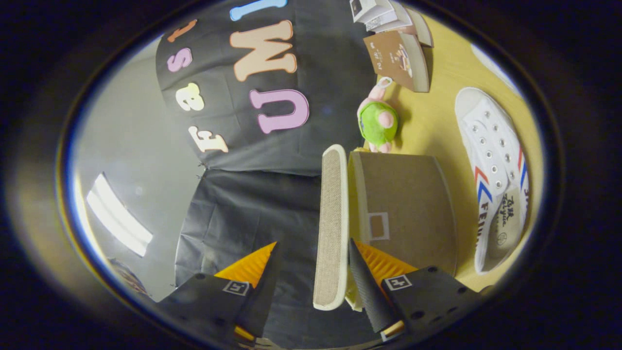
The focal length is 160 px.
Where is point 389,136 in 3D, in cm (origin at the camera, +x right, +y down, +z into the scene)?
(19.7, -13.6, 37.6)

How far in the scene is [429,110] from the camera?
23.5cm

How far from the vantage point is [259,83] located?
64.2 cm

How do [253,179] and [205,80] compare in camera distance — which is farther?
[253,179]

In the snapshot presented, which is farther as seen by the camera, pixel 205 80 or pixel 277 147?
pixel 277 147

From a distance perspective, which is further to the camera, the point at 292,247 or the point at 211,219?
the point at 211,219

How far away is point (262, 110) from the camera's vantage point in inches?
31.32

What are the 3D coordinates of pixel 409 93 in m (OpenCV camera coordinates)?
(0.236, -0.254, 0.289)

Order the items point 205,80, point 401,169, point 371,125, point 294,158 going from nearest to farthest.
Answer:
point 401,169, point 371,125, point 205,80, point 294,158

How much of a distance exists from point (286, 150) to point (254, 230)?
2.073 feet

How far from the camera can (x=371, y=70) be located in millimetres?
535

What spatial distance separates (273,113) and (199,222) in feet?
3.393

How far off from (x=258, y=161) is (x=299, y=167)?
1.070 ft

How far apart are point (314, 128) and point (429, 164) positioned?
0.749 m

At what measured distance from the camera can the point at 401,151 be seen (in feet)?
1.334

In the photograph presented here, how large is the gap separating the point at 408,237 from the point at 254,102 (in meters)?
0.947

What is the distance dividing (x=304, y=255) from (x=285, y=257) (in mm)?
108

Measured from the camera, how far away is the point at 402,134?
0.387 m

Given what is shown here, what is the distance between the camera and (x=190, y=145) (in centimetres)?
107.0

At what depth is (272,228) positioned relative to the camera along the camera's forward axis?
882 mm

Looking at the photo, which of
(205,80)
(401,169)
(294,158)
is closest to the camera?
(401,169)

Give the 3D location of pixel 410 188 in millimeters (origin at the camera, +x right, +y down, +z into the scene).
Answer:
(141, 13, 208)

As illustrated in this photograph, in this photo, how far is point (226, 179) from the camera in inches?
46.00
